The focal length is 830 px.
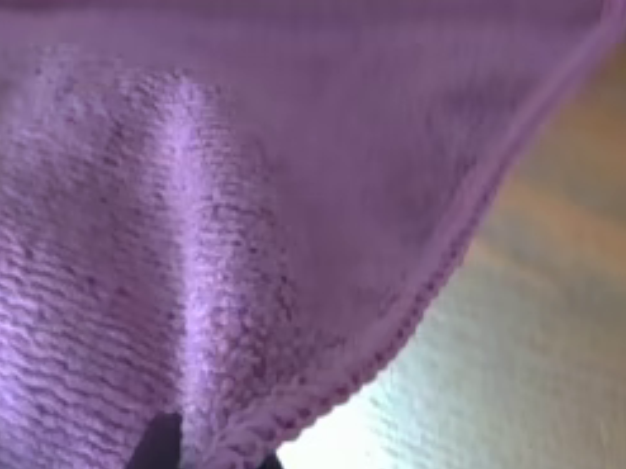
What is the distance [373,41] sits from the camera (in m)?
0.205

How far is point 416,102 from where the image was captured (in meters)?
0.188

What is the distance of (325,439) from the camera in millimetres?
253

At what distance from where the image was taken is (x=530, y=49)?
19.4 centimetres

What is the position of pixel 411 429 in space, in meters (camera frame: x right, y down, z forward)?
(0.026, 0.054, 0.241)

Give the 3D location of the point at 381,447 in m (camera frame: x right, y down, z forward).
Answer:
(0.018, 0.061, 0.246)

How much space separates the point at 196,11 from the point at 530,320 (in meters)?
0.123

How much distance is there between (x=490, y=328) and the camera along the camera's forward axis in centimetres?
22.8

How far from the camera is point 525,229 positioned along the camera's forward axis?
22.0 cm

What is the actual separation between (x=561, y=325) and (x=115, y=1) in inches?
6.06

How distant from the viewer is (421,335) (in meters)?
0.236

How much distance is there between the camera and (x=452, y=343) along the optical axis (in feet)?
0.763

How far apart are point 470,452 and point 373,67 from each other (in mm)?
109

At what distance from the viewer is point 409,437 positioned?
0.242 metres

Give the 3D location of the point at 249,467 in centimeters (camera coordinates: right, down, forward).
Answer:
(-0.6, 2.2, 7.8)
